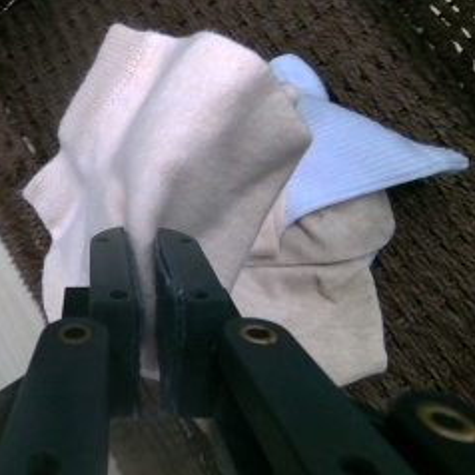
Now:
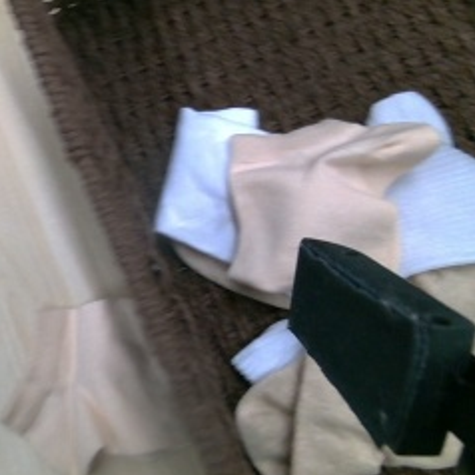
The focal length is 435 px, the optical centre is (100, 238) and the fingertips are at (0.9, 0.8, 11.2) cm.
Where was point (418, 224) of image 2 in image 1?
[298, 173]
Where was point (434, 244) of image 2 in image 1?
[312, 188]
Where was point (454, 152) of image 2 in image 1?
[322, 104]
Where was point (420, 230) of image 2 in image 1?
[300, 178]
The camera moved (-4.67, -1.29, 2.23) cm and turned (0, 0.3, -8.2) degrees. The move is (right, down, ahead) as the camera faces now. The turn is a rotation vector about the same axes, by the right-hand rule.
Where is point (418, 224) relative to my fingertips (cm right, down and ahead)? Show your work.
Same point in image 1: (298, 173)
Lens distortion: small
With the camera's turn undone = (298, 173) rotated by (0, -0.3, 8.2) degrees = (302, 202)
Parallax in x = 302 − 418 = -116 px
Pixels from centre = 302 − 100 = 202 px
Depth = (focal length × move right − pixels from centre × move ahead) / parallax = (435 × (-4.67) − 202 × 2.23) / (-116) = (-2031.45 − 450.46) / (-116) = -2481.91 / (-116) = 21.4 cm
Right of the camera ≈ 15.8 cm
Down from the camera ≈ -0.7 cm
From the fingertips = (right, down, depth) − fingertips = (15.8, -0.7, 21.4) − (0.9, 0.8, 11.2) = (14.9, -1.5, 10.2) cm
If I closed now, would that point be between the fingertips? no
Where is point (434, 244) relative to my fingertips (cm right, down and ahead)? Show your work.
Same point in image 1: (312, 188)
Lens distortion: small
With the camera's turn undone = (312, 188) rotated by (0, -0.3, 8.2) degrees = (314, 219)
Parallax in x = 314 − 434 = -120 px
Pixels from centre = 314 − 100 = 214 px
Depth = (focal length × move right − pixels from centre × move ahead) / parallax = (435 × (-4.67) − 214 × 2.23) / (-120) = (-2031.45 − 477.22) / (-120) = -2508.67 / (-120) = 20.9 cm
Right of the camera ≈ 16.3 cm
Down from the camera ≈ 0.3 cm
From the fingertips = (right, down, depth) − fingertips = (16.3, 0.3, 20.9) − (0.9, 0.8, 11.2) = (15.4, -0.5, 9.7) cm
If I closed now, would that point be between the fingertips? no
